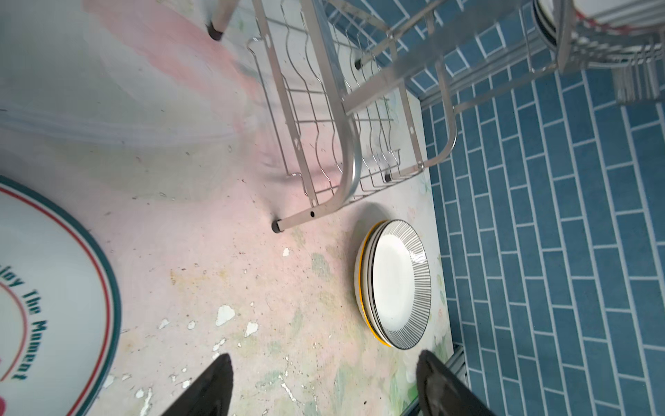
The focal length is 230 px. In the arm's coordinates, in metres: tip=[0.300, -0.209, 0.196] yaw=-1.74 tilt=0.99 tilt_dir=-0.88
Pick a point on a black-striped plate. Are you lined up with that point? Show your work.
Black-striped plate: at (395, 284)
Where the gripper would land if lowered vertically: (189, 312)
Error right in the image ≈ 0.339 m
Error up in the image ≈ 0.018 m
Image right, in the arm's axes = (cos(yaw), sin(yaw)) = (cos(-1.74), sin(-1.74)) = (-0.168, -0.986)
Image up, in the arm's axes = (-sin(yaw), cos(yaw)) = (0.986, -0.168)
Move = error right × image right + error up × image up = 0.339 × (-0.168, -0.986) + 0.018 × (0.986, -0.168) = (-0.039, -0.337) m
New position = tip + move = (0.300, -0.209) + (-0.039, -0.337) = (0.261, -0.546) m
Length of the move = √((-0.039)² + (-0.337)²) = 0.339 m
Lined up (within 0.02 m)? 0.339 ≥ 0.02, so no
